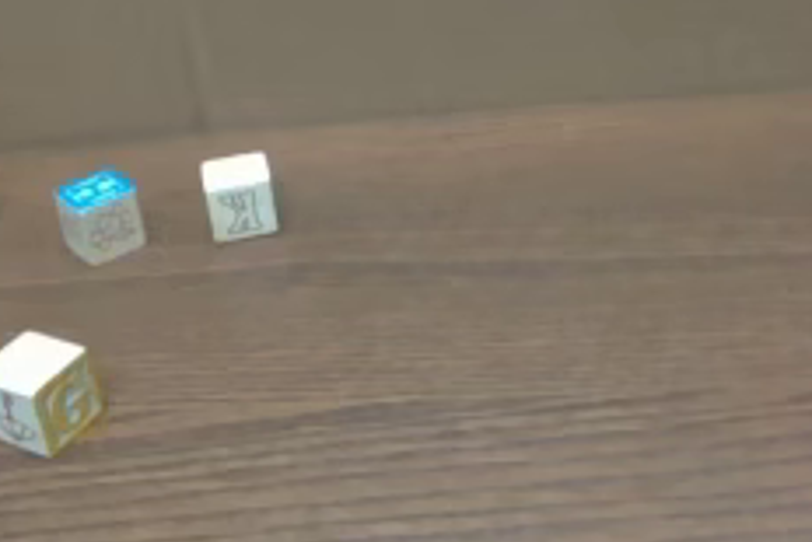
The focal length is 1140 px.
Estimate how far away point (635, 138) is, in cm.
57.9
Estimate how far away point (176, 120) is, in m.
0.66
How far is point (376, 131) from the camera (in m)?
0.63
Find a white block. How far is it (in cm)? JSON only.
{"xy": [40, 389], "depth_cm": 39.5}
